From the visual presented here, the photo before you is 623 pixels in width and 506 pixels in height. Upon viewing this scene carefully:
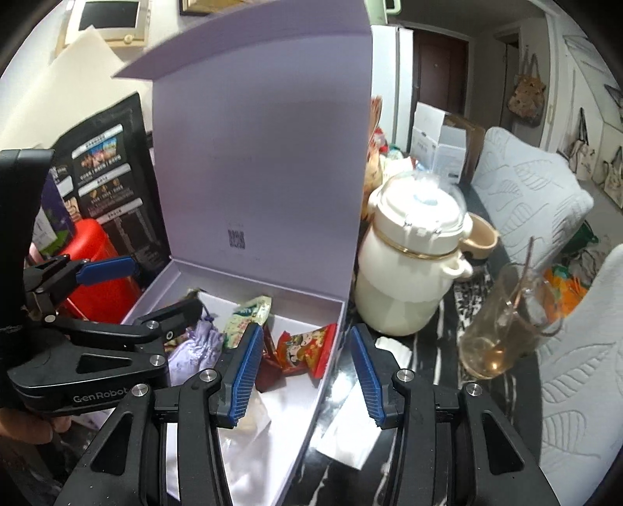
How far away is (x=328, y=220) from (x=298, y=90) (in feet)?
0.34

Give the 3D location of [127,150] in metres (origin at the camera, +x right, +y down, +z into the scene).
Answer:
(-0.215, -0.138, 0.202)

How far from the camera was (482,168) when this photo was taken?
500 mm

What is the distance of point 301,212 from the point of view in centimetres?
18.7

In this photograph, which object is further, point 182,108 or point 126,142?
point 126,142

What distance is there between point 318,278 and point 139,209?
24.3 cm

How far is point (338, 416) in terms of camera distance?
175 mm

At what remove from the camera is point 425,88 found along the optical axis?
7.872ft

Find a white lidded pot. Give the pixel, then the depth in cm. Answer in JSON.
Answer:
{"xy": [412, 272], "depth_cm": 17.6}

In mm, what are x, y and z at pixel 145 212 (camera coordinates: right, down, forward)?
(-210, -69, 256)

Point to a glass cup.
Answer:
(505, 323)

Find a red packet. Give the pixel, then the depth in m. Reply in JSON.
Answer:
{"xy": [308, 346], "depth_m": 0.199}

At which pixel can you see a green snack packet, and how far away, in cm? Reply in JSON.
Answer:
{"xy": [248, 315], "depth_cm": 23.8}

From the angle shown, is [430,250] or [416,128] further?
[416,128]

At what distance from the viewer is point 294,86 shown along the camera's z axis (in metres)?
0.14

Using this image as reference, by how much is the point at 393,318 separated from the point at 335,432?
119 millimetres

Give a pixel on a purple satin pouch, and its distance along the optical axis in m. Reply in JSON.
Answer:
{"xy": [199, 346], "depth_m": 0.181}

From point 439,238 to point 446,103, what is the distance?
375.9 cm

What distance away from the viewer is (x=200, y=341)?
0.18 m

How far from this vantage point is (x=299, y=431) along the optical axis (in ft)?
0.59

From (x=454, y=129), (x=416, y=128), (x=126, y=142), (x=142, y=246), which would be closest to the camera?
(x=126, y=142)

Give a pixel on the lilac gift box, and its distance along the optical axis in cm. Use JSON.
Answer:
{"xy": [272, 169], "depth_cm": 17.5}

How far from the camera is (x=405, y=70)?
0.53 meters
